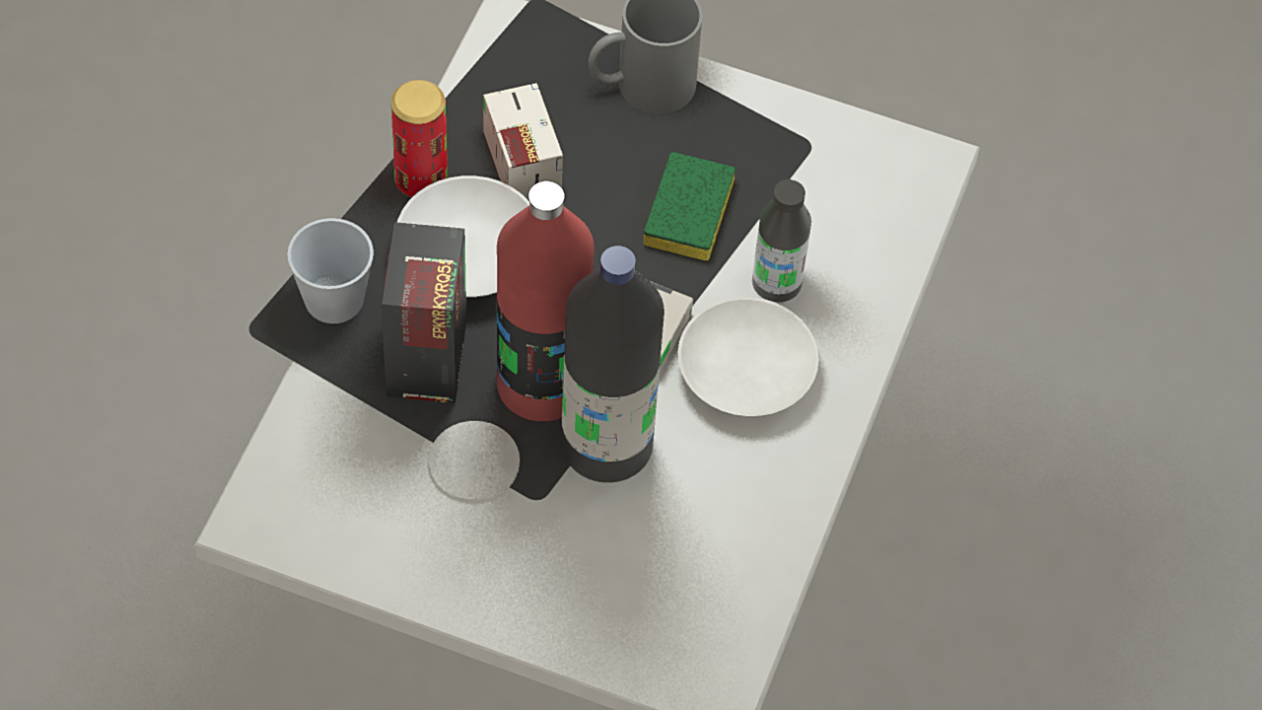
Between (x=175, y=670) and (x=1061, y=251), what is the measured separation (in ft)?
4.15

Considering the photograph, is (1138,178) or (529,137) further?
(1138,178)

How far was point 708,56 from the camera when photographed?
3.98m

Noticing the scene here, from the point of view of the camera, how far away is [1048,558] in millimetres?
3583

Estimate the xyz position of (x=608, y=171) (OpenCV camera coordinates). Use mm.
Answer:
(-23, -187, 2987)

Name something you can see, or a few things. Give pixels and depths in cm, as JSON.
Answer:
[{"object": "sponge", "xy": [689, 206], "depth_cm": 293.6}, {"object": "can", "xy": [418, 136], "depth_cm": 286.7}]

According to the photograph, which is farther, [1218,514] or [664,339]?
[1218,514]

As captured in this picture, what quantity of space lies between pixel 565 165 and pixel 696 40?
184mm

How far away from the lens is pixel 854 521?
360.1 centimetres

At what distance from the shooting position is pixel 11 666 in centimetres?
345.3

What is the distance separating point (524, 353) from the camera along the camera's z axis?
2729 millimetres

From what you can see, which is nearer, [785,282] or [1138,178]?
[785,282]

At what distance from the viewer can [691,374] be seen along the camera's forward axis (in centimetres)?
284.3

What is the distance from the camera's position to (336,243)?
286.7 cm

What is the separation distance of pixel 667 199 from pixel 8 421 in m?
1.09

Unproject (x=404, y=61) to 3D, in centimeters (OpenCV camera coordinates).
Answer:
(-30.5, -39.5, 395.6)

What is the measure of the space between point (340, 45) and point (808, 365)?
1322 millimetres

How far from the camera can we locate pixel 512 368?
276.4 cm
